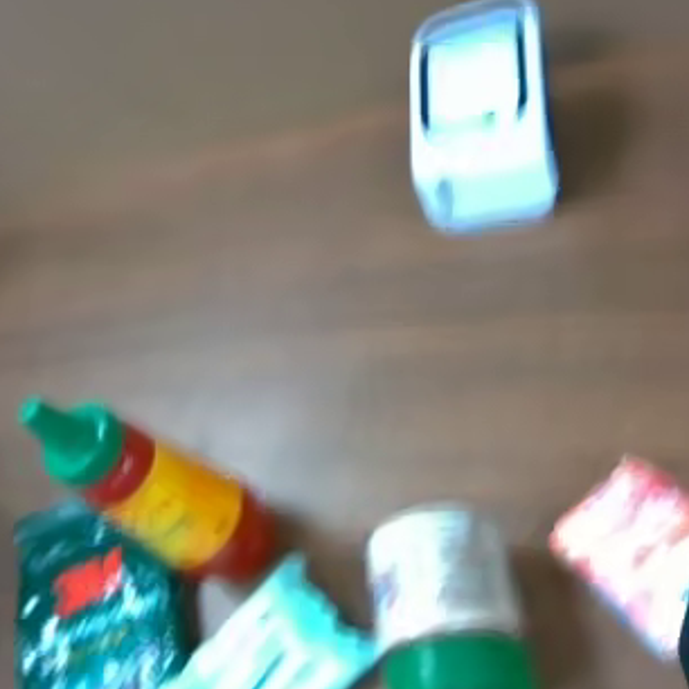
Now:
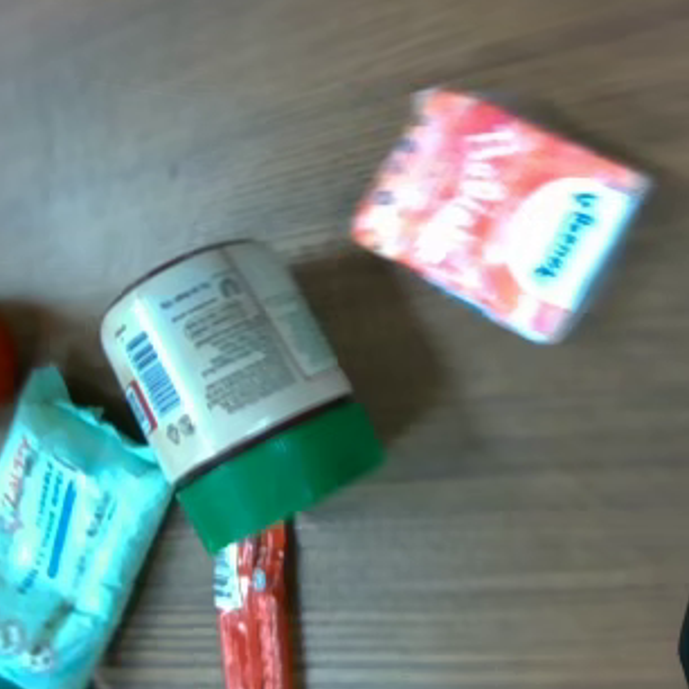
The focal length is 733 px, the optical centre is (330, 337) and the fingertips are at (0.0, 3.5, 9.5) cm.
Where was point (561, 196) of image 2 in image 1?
out of view
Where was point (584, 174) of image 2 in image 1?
out of view
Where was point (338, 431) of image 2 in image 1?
[509, 658]
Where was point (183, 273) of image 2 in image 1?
[447, 515]
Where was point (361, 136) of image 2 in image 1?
[571, 481]
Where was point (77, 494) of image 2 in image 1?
[286, 656]
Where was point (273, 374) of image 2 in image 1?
[482, 601]
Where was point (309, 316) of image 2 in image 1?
[509, 579]
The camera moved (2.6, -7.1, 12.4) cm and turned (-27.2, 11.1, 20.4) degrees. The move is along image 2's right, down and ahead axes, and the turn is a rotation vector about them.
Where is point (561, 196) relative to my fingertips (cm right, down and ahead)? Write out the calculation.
Same point in image 1: out of view, so can't triangulate
Estimated depth ≈ 21.0 cm
Right of the camera = (x − centre x) × depth / focal length = (561 − 330) × 21.0 / 733 = 6.6 cm
Down from the camera = (y − centre y) × depth / focal length = (196 − 337) × 21.0 / 733 = -4.0 cm
Offset = (right, down, depth) − fingertips = (6.6, -4.0, 21.0) − (0.0, 3.5, 9.5) = (6.6, -7.5, 11.5) cm
Would closing now pinch that exact spot? no
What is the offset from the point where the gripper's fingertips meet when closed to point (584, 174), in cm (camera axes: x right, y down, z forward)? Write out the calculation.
Same point in image 1: out of view, so can't triangulate
Estimated depth ≈ 20.9 cm
Right of the camera = (x − centre x) × depth / focal length = (584 − 330) × 20.9 / 733 = 7.2 cm
Down from the camera = (y − centre y) × depth / focal length = (174 − 337) × 20.9 / 733 = -4.6 cm
Offset = (right, down, depth) − fingertips = (7.2, -4.6, 20.9) − (0.0, 3.5, 9.5) = (7.2, -8.1, 11.4) cm
Would closing now pinch that exact spot? no
